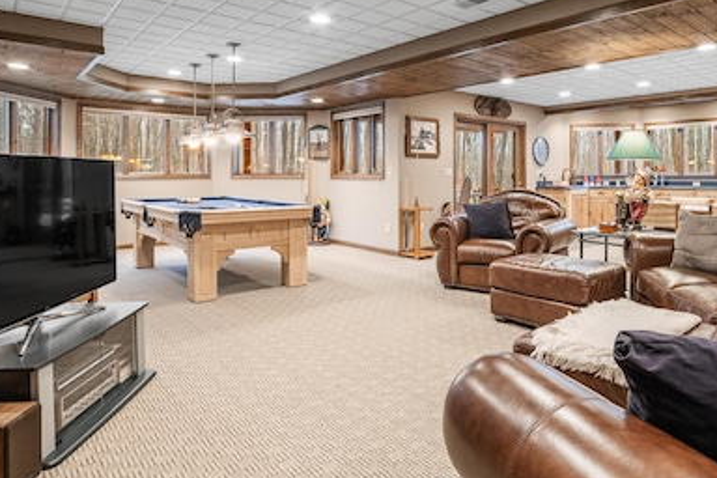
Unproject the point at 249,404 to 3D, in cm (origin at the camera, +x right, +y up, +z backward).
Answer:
(-52, -80, -274)

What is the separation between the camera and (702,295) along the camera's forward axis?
2.88 m

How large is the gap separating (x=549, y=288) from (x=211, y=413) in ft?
7.63

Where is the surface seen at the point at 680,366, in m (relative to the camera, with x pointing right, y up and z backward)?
(0.57, -0.23, -0.91)

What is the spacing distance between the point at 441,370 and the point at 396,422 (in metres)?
0.67

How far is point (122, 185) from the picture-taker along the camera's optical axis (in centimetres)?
810

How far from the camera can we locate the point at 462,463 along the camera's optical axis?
1.11 m

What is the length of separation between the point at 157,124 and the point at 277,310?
5.38 m

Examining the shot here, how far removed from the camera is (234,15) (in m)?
4.44

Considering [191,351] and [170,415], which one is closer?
[170,415]

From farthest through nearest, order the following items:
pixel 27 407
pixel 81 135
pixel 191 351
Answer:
1. pixel 81 135
2. pixel 191 351
3. pixel 27 407

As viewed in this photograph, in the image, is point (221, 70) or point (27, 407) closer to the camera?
point (27, 407)

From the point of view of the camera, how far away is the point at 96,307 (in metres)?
2.83

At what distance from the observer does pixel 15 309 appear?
7.59ft

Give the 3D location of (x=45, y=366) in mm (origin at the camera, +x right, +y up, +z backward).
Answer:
(-1171, -470, -2166)

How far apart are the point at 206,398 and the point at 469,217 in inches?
125

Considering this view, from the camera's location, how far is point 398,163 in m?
7.29

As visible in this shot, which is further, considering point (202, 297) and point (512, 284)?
point (202, 297)

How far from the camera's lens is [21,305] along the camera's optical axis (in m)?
2.34

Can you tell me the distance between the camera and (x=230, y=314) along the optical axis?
4.32 meters

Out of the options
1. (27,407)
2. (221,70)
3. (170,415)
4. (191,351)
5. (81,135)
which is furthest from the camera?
(81,135)

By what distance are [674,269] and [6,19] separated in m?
5.59

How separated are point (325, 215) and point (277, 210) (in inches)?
141
